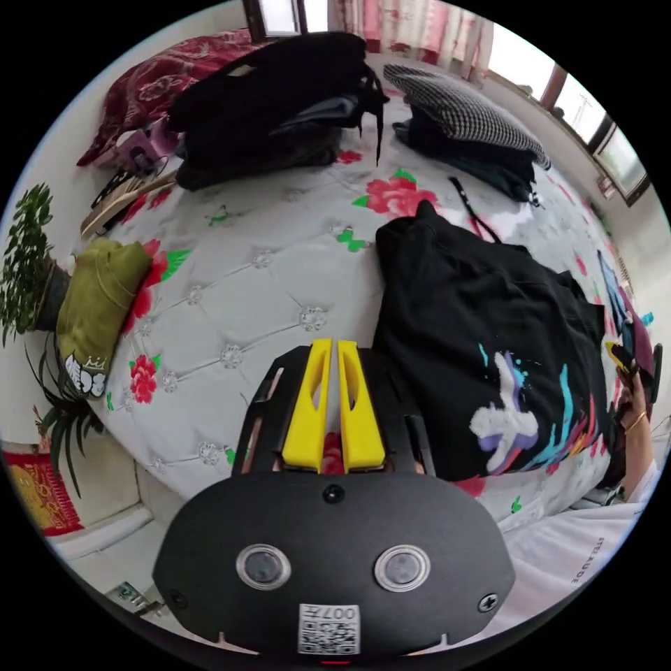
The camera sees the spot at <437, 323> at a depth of 19 centimetres.
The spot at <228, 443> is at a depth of 20 centimetres.
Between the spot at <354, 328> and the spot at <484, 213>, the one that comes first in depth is the spot at <354, 328>.
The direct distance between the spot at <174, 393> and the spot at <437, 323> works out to 35 centimetres.
